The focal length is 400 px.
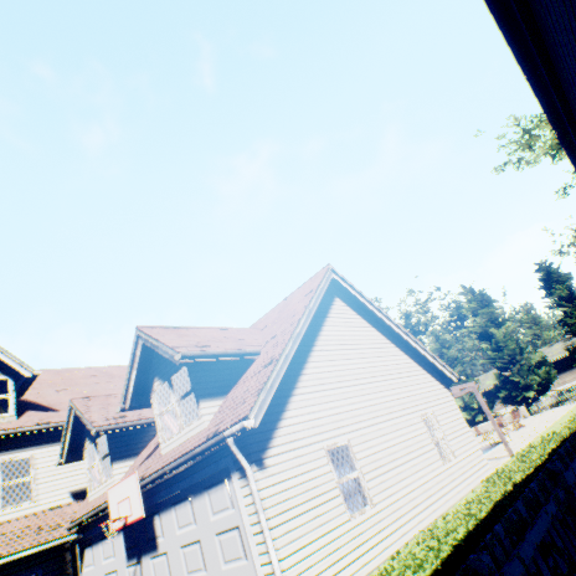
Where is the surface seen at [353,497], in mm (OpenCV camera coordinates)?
(1554, 4979, 9490)

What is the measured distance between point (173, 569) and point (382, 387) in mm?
7217

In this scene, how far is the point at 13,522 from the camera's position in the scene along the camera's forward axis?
41.1ft

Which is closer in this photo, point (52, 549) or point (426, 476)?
point (426, 476)

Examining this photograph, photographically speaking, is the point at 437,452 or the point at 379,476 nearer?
the point at 379,476

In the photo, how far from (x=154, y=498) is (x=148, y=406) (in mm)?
2390

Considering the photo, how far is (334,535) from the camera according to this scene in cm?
806

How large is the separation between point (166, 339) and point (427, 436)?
8.50 metres

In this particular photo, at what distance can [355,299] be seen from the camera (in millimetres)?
13872

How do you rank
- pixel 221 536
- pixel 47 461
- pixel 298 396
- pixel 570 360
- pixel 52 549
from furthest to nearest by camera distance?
pixel 570 360 > pixel 47 461 > pixel 52 549 > pixel 298 396 > pixel 221 536

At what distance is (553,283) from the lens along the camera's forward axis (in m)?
37.4

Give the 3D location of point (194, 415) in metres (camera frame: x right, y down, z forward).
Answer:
(-2.70, 3.67, 11.51)

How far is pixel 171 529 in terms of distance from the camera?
949 cm

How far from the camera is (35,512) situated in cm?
1315

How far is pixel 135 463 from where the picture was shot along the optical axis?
39.8 feet

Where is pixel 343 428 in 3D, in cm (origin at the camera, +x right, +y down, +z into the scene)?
(139, 354, 1001)

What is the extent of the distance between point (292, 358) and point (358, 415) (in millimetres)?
2466

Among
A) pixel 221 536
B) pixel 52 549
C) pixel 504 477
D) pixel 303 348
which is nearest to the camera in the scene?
pixel 221 536

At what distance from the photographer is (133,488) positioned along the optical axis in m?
9.84

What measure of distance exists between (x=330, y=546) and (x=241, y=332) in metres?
6.50

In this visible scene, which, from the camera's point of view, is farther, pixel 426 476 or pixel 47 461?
pixel 47 461

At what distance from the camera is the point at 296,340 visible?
10.0m

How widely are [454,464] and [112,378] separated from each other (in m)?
16.7
